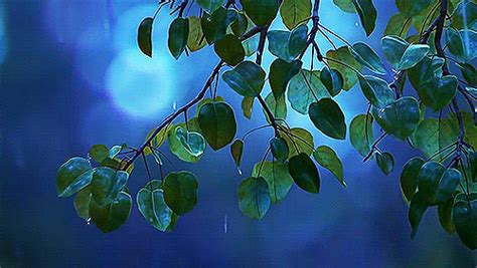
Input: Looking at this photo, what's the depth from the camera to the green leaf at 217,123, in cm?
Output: 109.7 cm
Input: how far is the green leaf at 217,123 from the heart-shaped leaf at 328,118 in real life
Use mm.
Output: 141 mm
